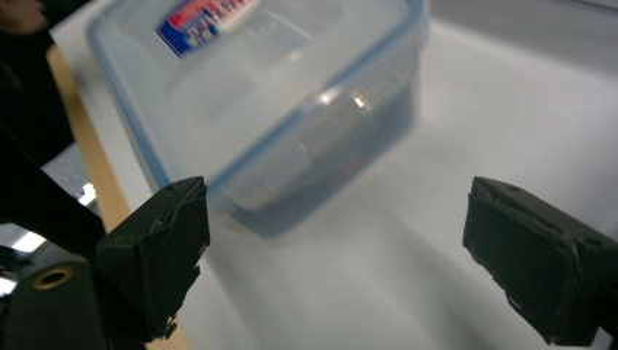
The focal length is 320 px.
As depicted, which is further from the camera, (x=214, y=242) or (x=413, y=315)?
(x=214, y=242)

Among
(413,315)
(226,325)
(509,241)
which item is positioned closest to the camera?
(509,241)

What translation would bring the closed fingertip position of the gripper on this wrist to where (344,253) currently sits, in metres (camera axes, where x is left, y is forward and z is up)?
(-0.008, 0.038, -0.031)

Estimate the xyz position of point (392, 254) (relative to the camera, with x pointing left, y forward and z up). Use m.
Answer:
(-0.038, 0.142, -0.036)

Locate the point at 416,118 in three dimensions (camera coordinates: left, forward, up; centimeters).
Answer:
(-5.8, 17.1, 3.0)

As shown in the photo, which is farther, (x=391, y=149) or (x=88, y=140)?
(x=88, y=140)

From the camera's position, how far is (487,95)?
6.43 inches

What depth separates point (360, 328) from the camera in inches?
5.23

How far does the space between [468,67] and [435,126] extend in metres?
0.042

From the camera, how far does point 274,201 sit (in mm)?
175

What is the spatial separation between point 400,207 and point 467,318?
53 millimetres

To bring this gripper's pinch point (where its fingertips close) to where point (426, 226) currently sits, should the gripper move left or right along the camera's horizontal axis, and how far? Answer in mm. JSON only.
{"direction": "right", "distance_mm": 44}

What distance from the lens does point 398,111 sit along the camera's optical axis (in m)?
0.177

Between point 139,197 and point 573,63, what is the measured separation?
10.34 inches

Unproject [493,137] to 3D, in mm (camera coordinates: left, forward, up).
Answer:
(-89, 152, 18)

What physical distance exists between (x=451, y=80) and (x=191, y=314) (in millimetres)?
186

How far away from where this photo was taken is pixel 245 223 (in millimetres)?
176

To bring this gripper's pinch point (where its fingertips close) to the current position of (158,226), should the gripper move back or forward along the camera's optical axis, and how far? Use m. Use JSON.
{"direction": "back", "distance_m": 0.045}

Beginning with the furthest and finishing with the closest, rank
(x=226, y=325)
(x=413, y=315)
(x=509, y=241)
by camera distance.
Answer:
(x=226, y=325)
(x=413, y=315)
(x=509, y=241)

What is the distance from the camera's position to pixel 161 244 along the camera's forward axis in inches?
2.61

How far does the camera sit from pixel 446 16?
0.650 ft

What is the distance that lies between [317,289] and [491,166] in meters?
0.099

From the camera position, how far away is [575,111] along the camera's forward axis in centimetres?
14.5

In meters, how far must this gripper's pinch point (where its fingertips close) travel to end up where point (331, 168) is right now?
0.063

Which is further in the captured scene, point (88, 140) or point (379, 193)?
point (88, 140)

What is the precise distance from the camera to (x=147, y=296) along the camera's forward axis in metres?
0.063

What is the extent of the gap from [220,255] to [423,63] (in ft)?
0.525
